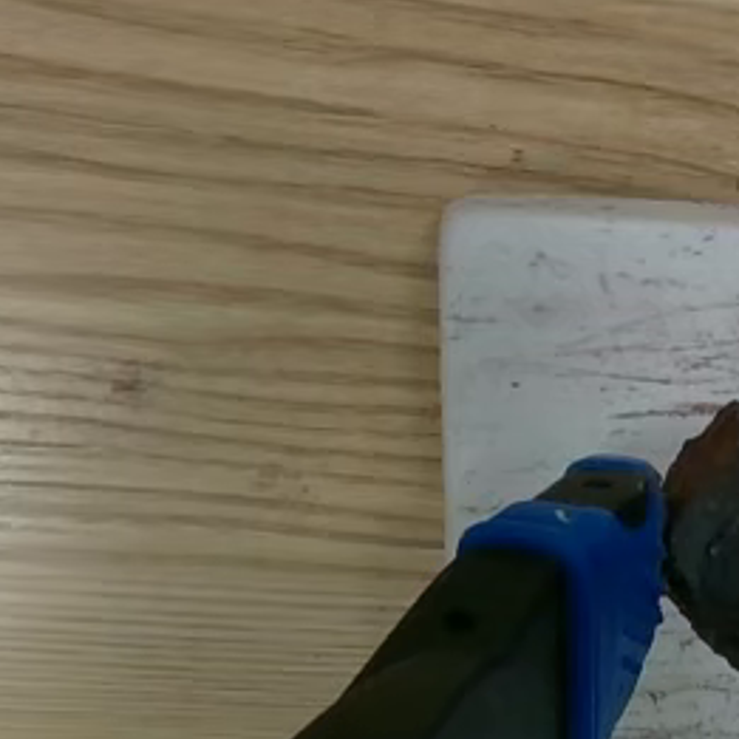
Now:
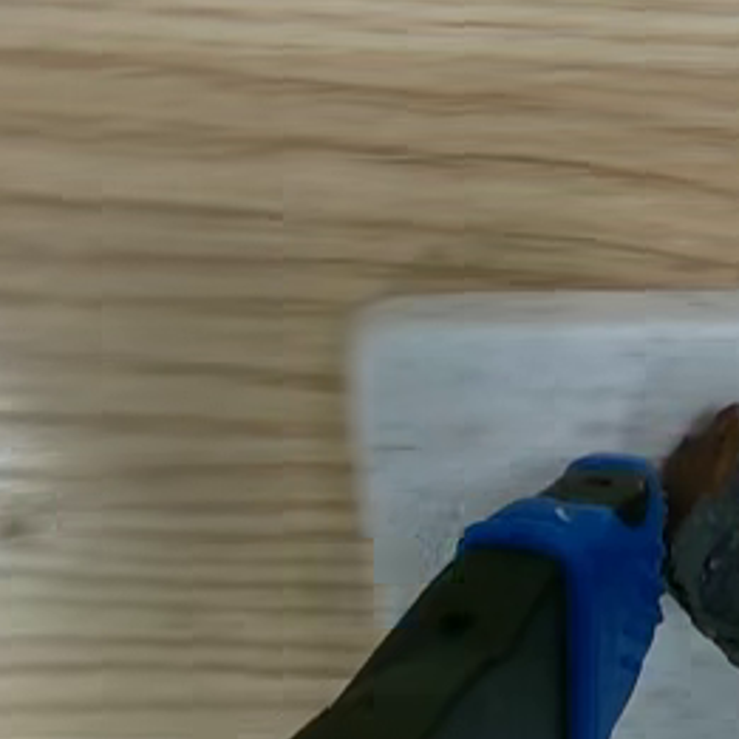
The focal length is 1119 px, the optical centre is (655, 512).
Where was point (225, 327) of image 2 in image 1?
[331, 213]
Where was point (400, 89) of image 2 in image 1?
[501, 12]
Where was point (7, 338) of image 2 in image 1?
[143, 211]
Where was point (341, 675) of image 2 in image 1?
[402, 543]
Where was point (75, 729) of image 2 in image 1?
[160, 579]
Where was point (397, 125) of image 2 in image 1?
[496, 44]
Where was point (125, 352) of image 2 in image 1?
[244, 230]
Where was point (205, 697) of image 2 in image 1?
[279, 556]
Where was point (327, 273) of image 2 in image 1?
[424, 170]
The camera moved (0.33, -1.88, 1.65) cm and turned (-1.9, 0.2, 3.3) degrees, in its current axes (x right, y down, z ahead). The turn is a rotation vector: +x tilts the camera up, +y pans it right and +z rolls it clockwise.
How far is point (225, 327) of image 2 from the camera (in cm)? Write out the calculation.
Match in image 1: (331, 213)
Lens distortion: small
With the camera's turn undone = (331, 213) rotated by (1.9, -0.2, -3.3) degrees = (306, 192)
Disparity in y = 192 - 327 = -135 px
Pixels from centre = 192 - 512 = -320 px
Depth = (focal length · move down - pixels from centre · move ahead) / disparity = (1119 · (-1.88) - (-320) · 1.65) / (-135) = (-2103.72 - (-528)) / (-135) = -1575.72 / (-135) = 11.7 cm
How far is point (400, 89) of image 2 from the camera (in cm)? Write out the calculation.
Match in image 1: (501, 12)
Lens distortion: small
With the camera's turn undone = (501, 12) rotated by (1.9, -0.2, -3.3) degrees = (465, -23)
Disparity in y = -23 - 89 = -112 px
Pixels from centre = -23 - 512 = -535 px
Depth = (focal length · move down - pixels from centre · move ahead) / disparity = (1119 · (-1.88) - (-535) · 1.65) / (-112) = (-2103.72 - (-882.75)) / (-112) = -1220.97 / (-112) = 10.9 cm
